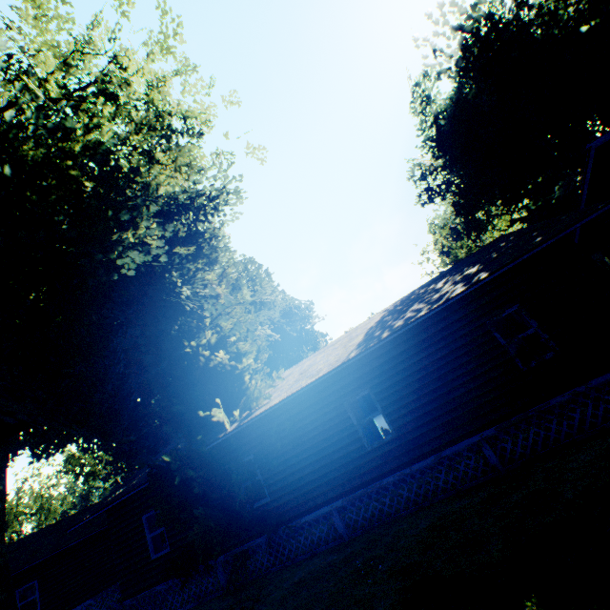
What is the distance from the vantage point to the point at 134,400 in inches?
586

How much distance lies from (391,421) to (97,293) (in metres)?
11.9

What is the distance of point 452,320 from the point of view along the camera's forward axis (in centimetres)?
930

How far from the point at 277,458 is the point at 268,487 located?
40.5 inches

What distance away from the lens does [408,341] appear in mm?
9695

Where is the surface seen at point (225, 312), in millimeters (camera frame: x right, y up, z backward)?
(-3386, -304, -12977)

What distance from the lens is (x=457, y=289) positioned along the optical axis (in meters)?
8.66

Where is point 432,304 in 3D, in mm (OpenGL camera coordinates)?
(3686, 14, -8836)

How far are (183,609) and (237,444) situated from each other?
6.54 meters

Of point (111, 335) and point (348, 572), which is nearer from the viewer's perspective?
point (348, 572)

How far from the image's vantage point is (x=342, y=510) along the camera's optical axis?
9633 millimetres

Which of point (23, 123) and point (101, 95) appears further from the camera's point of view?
point (101, 95)

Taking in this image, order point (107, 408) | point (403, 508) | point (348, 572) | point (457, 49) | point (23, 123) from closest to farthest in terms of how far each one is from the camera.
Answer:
1. point (23, 123)
2. point (348, 572)
3. point (403, 508)
4. point (107, 408)
5. point (457, 49)

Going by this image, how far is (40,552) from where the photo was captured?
63.6 feet

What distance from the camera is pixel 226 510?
1040 centimetres

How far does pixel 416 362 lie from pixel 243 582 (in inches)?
376

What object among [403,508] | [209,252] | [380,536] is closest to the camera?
[380,536]

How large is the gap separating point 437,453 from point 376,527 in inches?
115

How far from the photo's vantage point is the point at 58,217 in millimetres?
8812

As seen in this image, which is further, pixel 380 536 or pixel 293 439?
pixel 293 439

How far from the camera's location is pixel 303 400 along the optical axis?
423 inches

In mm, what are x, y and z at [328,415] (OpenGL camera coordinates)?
(788, -3714, -10289)

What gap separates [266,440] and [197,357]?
4.10 m
